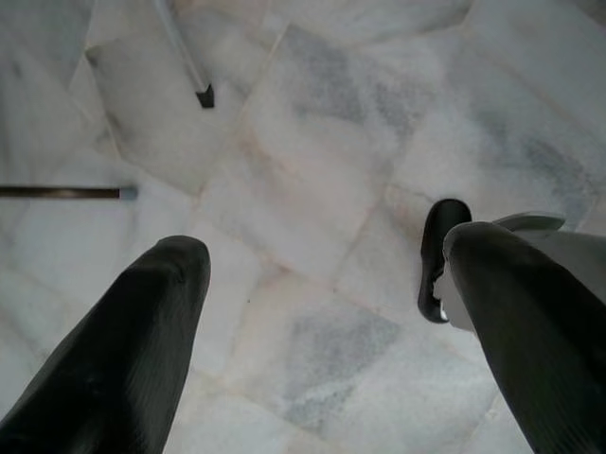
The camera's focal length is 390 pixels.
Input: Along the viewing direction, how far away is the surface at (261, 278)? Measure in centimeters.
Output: About 64.2 cm
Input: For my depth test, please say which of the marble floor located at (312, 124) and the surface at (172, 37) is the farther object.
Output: The marble floor located at (312, 124)
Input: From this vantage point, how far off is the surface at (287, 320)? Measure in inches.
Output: About 25.2 in
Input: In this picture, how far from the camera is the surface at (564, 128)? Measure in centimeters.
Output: About 55.4 cm
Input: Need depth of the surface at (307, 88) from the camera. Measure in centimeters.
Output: About 60.6 cm
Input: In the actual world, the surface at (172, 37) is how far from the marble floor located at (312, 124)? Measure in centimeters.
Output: About 23.2 cm
